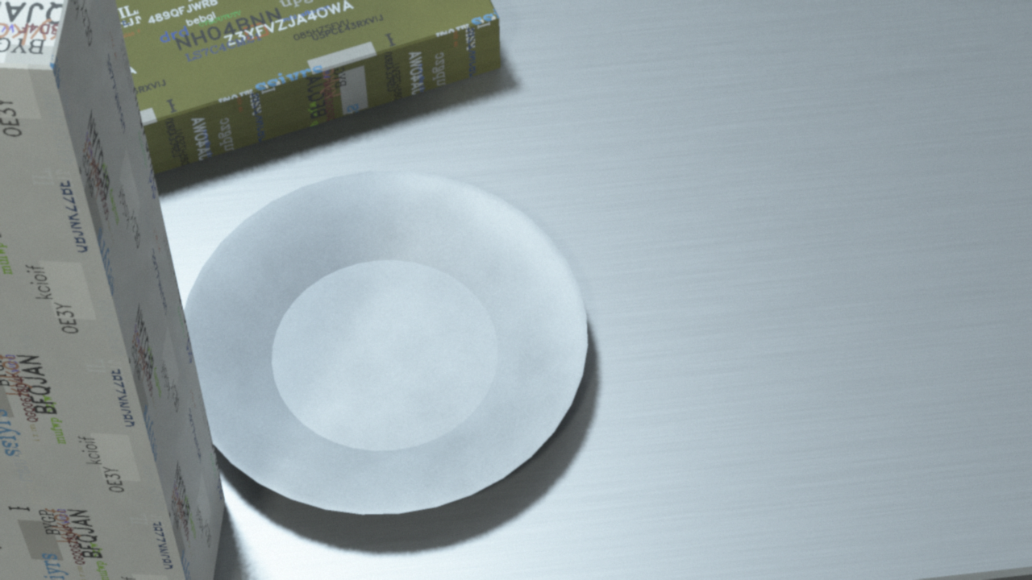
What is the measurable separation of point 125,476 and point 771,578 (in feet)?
0.77

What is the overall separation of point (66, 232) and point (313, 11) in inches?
13.00

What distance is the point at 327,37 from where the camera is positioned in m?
0.96

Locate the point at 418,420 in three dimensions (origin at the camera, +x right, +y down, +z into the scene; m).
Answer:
(-0.035, 0.046, 0.893)

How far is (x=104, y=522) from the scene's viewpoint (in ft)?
2.56

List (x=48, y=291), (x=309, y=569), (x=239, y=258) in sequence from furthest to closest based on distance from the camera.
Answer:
1. (x=239, y=258)
2. (x=309, y=569)
3. (x=48, y=291)

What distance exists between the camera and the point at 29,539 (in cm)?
79.2

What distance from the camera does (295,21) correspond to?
37.81 inches

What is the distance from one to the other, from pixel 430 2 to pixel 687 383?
0.600ft

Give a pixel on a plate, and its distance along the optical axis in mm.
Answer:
[385,341], 912 mm

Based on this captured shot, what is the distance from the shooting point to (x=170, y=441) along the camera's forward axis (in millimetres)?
769

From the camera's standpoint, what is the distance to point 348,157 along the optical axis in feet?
3.16

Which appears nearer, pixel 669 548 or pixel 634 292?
pixel 669 548

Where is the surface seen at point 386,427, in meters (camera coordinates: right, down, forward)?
(-0.046, 0.049, 0.892)

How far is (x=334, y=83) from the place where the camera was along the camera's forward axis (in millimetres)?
956

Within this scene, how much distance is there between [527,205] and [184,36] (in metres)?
0.15

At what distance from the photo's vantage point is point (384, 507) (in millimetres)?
859

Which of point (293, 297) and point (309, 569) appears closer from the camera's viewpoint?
point (309, 569)
